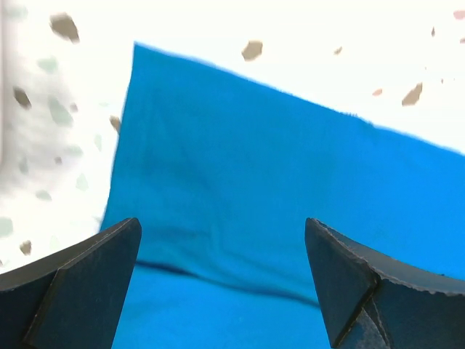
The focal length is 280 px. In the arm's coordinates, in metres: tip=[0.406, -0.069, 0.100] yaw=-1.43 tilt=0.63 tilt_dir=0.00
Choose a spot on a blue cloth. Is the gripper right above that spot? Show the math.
Blue cloth: pixel (227, 160)
Spot straight below the gripper: (215, 183)
Error right in the image ≈ 0.010 m
Error up in the image ≈ 0.020 m
Image right, in the arm's axes = (cos(yaw), sin(yaw)) = (cos(-1.43), sin(-1.43)) = (0.140, -0.990)
Image up, in the arm's axes = (-sin(yaw), cos(yaw)) = (0.990, 0.140)
Move = error right * image right + error up * image up = 0.010 * (0.140, -0.990) + 0.020 * (0.990, 0.140) = (0.021, -0.007) m
Goal = tip + move = (0.406, -0.069) + (0.021, -0.007) = (0.427, -0.076) m
Distance to move = sqrt(0.021^2 + (-0.007)^2) = 0.022 m
Lined up (within 0.02 m)? 0.022 >= 0.02, so no
